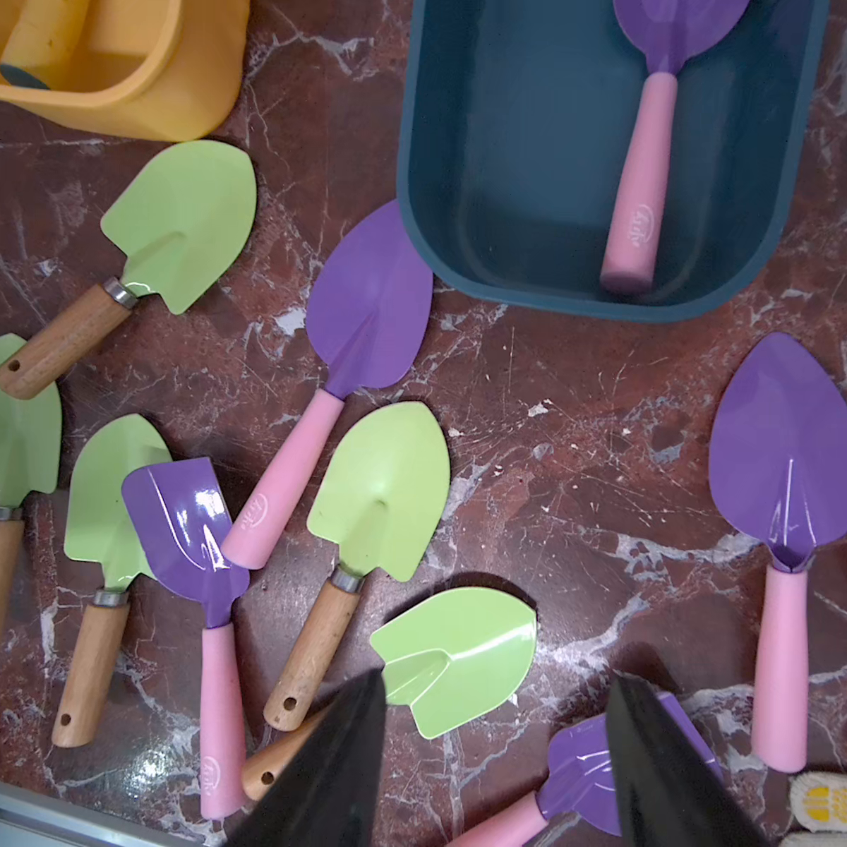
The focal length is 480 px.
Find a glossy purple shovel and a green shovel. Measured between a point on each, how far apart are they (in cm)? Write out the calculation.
Glossy purple shovel: pixel (172, 495), depth ≈ 28.8 cm
Green shovel: pixel (125, 445), depth ≈ 30.6 cm
Difference in the image plane ≈ 5.1 cm
Depth difference = 30.6 − 28.8 = 1.8 cm
Total distance = √(difference in the image plane² + depth difference²) = √(5.1² + 1.8²) = 5.4 cm
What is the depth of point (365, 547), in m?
0.29
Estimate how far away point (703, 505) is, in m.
0.27
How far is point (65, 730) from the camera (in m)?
0.29
